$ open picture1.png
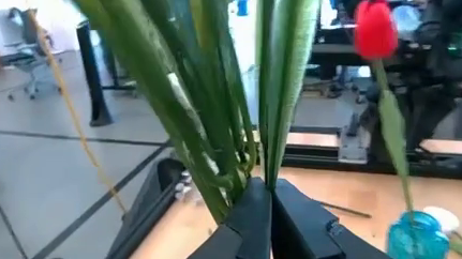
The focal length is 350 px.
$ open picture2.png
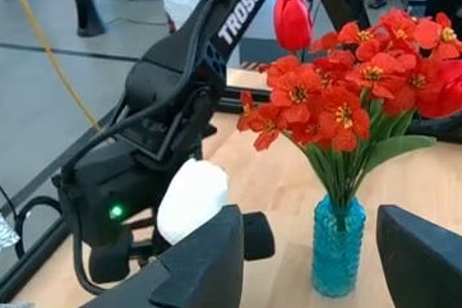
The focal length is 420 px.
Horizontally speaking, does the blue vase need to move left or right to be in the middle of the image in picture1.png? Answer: Left.
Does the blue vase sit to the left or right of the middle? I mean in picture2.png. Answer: Right.
